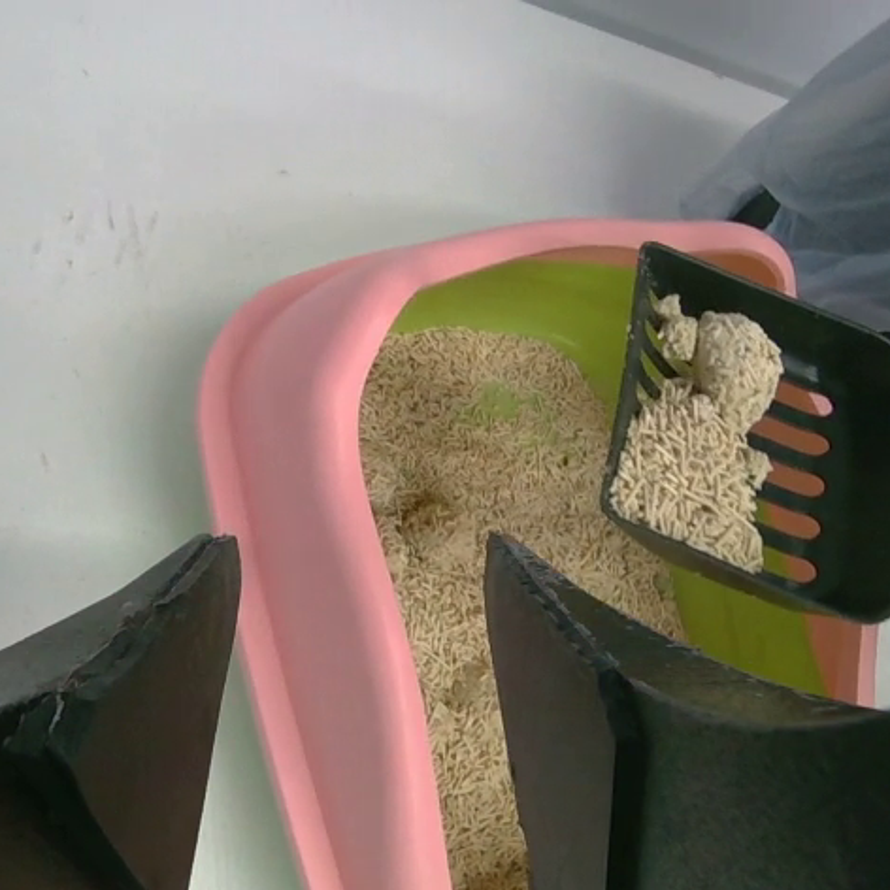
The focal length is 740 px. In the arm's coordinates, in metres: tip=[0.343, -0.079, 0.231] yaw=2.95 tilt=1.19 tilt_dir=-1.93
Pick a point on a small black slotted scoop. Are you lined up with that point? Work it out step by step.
Small black slotted scoop: at (849, 494)
Where the gripper would land if lowered vertically: (182, 616)
Error right in the image ≈ 0.189 m
Error up in the image ≈ 0.035 m
Image right, in the arm's axes = (cos(yaw), sin(yaw)) = (cos(2.95), sin(2.95)) = (-0.982, 0.190)
Image up, in the arm's axes = (-sin(yaw), cos(yaw)) = (-0.190, -0.982)
Move = error right × image right + error up × image up = 0.189 × (-0.982, 0.190) + 0.035 × (-0.190, -0.982) = (-0.192, 0.002) m
New position = tip + move = (0.343, -0.079) + (-0.192, 0.002) = (0.151, -0.077) m
Distance to move = √((-0.192)² + 0.002²) = 0.192 m
Lined up (within 0.02 m)? 0.192 ≥ 0.02, so no
